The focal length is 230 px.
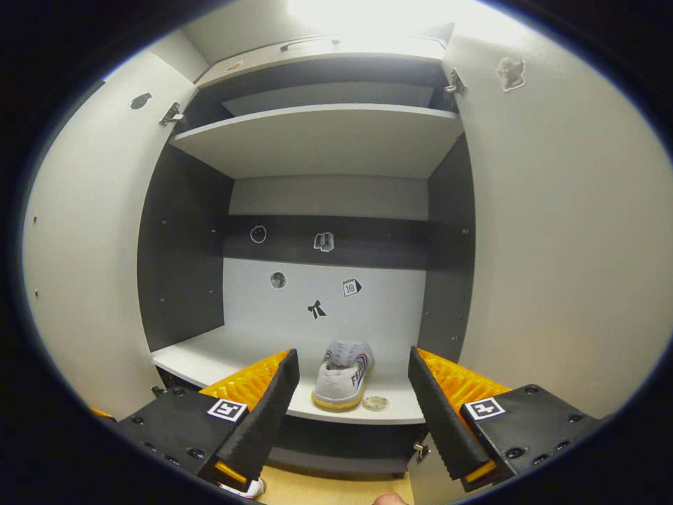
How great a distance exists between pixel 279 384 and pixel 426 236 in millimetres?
431

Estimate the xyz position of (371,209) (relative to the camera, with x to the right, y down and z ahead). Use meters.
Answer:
(0.074, -0.106, 0.470)

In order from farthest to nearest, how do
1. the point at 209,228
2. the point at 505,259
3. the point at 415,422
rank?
the point at 209,228 → the point at 415,422 → the point at 505,259

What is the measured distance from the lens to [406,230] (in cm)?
45.5

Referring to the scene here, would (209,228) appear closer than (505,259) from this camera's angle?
No

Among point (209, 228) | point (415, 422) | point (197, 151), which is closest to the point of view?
point (415, 422)

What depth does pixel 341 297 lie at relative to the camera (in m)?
0.468

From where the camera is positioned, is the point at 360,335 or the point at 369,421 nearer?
the point at 369,421

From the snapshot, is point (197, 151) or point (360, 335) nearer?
point (197, 151)

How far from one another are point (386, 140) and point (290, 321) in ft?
1.498

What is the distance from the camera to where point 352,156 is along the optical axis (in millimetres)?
387

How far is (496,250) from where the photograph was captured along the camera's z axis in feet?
0.519

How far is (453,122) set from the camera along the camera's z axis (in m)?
0.227

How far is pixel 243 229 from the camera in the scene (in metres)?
0.508

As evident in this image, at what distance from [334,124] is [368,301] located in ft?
1.259

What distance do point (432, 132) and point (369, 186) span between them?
0.220 m

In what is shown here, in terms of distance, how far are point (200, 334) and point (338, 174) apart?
1.730 feet

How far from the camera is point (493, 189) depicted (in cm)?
16.1

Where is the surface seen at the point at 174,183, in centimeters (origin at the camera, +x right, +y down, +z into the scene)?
(-31.0, -14.8, 32.0)

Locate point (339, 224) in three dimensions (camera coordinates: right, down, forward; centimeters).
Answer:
(0.6, -6.7, 47.7)

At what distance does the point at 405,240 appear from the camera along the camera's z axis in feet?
1.492

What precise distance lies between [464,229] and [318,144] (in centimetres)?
28.3

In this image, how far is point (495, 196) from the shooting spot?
15.9 cm
